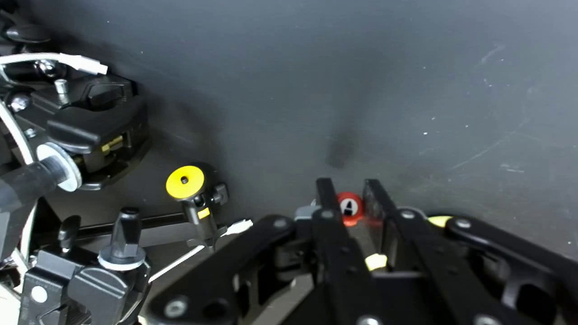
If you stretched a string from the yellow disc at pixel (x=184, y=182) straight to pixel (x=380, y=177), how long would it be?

Best guess: 17.1 cm.

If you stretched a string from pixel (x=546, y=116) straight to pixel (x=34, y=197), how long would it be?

Best guess: 33.7 cm.

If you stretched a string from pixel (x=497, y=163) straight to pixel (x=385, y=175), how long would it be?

Best guess: 8.3 cm.

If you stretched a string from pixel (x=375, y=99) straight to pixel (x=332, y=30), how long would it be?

Best guess: 5.9 cm.

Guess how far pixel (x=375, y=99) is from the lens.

The depth is 24.9 cm.

